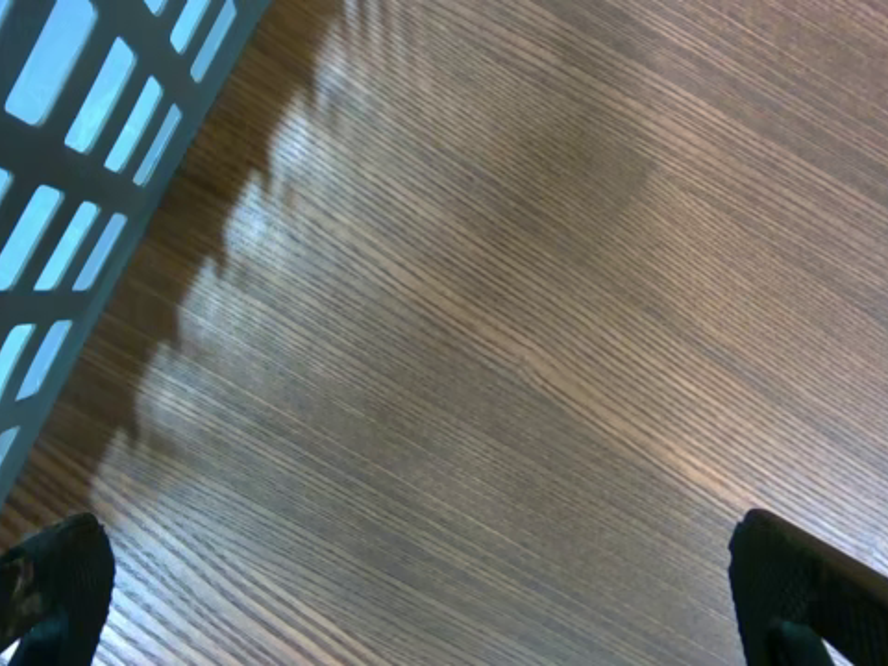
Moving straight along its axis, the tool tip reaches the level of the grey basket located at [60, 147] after 3.4 inches.
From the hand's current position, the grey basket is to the left.
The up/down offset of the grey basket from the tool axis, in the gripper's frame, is 1.9 inches up.
